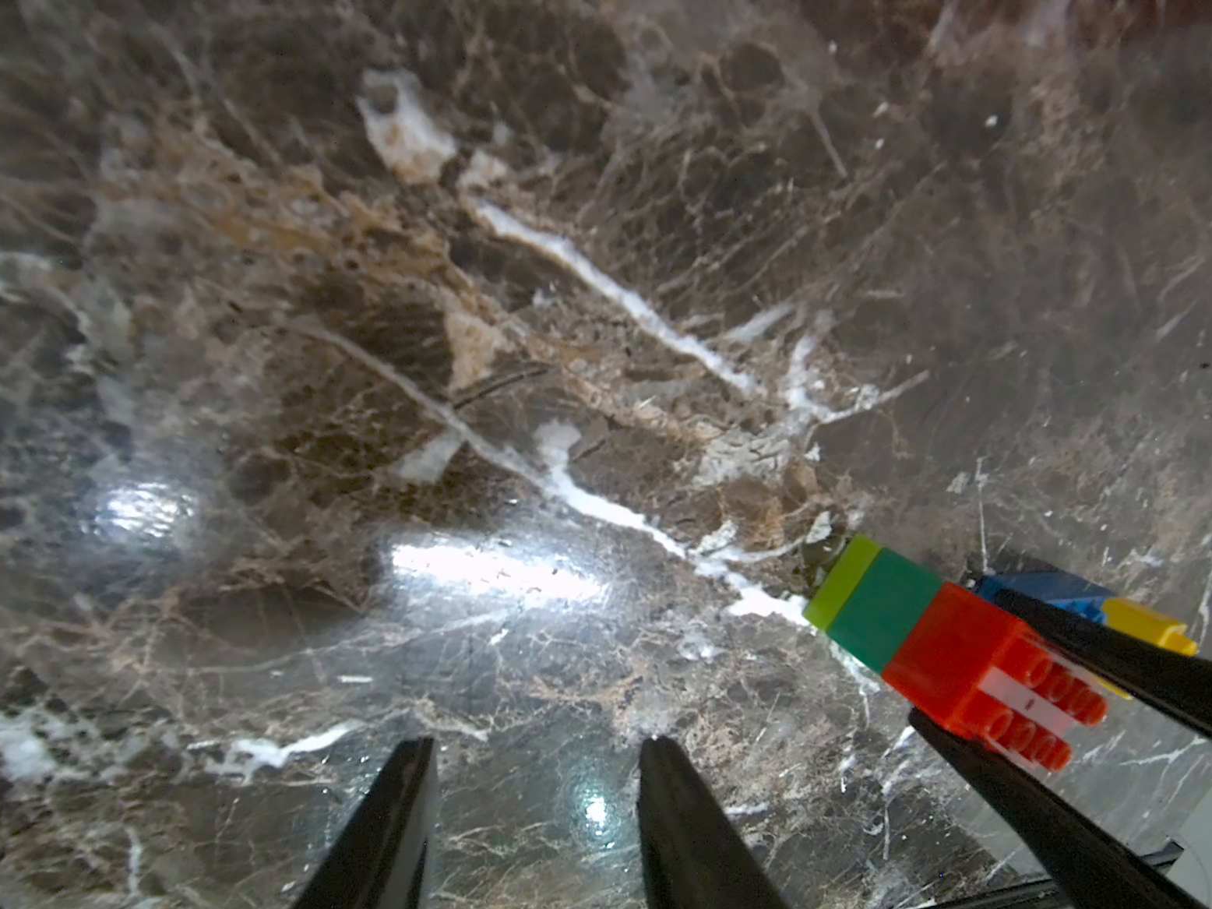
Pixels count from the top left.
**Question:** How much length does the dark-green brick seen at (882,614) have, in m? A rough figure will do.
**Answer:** 0.03

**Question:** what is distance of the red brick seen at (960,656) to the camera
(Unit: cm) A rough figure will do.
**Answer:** 14

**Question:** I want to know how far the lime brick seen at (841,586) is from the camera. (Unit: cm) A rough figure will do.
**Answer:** 17

